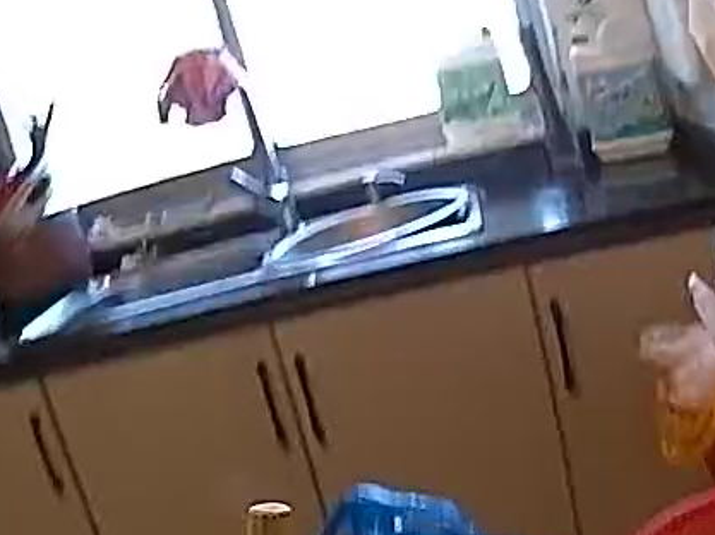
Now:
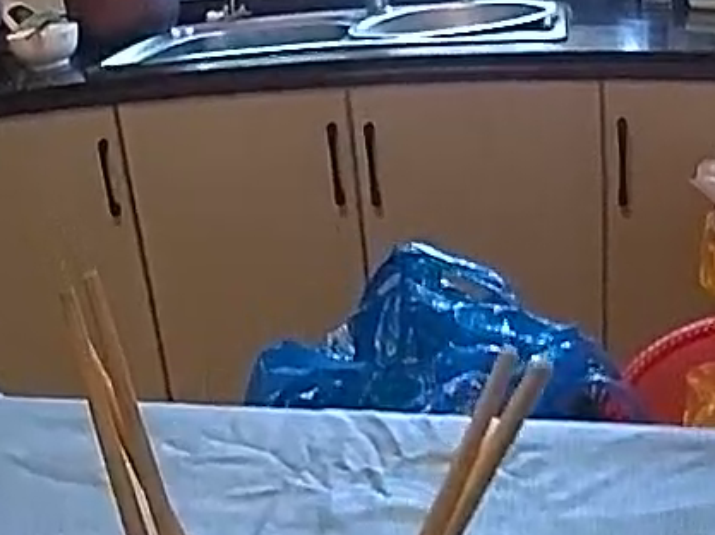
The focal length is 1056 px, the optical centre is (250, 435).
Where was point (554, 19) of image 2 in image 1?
[468, 207]
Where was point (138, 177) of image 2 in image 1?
[75, 448]
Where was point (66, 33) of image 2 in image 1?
out of view
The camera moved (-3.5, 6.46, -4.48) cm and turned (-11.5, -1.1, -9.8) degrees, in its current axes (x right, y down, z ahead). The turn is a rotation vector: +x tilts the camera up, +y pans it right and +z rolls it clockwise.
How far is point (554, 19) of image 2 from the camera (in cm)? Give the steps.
In image 1: (468, 207)
Lens distortion: too large to triangulate
Depth by eye ≈ 154.2 cm
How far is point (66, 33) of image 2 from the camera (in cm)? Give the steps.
In image 1: out of view, so can't triangulate
Depth by eye ≈ 175.0 cm
